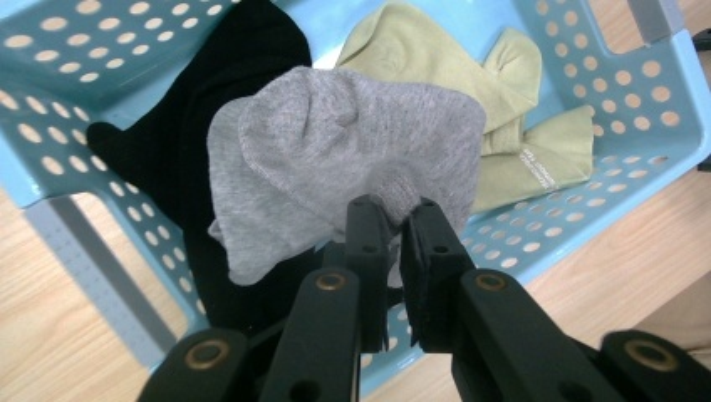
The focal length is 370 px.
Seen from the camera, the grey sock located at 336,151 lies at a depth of 13 cm.
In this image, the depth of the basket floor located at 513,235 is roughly 21 cm.
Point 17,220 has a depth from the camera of 21 cm.
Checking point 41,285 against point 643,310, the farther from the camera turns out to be point 643,310.
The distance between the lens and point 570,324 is 28 cm.
